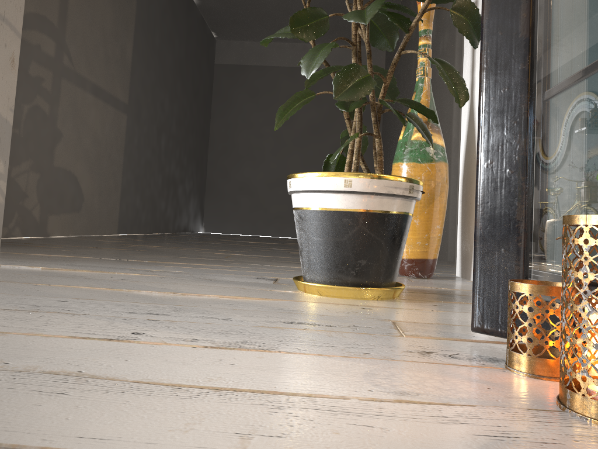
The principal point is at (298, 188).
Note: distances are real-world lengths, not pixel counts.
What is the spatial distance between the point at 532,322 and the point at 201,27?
23.3ft

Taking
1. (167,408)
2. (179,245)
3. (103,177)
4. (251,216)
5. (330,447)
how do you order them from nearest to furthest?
1. (330,447)
2. (167,408)
3. (179,245)
4. (103,177)
5. (251,216)

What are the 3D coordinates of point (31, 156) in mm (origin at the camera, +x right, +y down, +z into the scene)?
(-1657, -199, 3198)

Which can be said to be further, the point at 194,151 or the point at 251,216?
the point at 251,216

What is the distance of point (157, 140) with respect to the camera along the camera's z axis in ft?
18.2

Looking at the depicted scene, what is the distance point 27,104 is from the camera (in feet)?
10.3

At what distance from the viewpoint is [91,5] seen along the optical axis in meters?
3.89

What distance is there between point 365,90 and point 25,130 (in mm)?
2615

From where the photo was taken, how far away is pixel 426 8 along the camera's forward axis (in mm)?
1264

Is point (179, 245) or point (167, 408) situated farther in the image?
point (179, 245)

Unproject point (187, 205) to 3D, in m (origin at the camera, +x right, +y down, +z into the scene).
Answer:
(-1.49, 0.22, 6.88)

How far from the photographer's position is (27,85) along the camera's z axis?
3.12 meters

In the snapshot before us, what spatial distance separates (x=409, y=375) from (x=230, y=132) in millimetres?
7528

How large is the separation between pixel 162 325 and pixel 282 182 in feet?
23.2

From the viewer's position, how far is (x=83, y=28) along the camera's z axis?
3783 millimetres

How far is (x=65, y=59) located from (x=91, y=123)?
1.91 feet

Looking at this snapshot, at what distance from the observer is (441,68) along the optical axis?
1.22 meters

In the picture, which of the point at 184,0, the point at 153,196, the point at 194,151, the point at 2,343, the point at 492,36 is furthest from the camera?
the point at 194,151

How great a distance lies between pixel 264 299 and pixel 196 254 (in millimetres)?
1512

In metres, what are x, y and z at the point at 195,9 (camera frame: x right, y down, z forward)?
(-1.36, -2.37, 6.79)

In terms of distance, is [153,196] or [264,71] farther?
[264,71]

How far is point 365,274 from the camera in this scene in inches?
48.6

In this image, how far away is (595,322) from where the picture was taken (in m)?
0.55
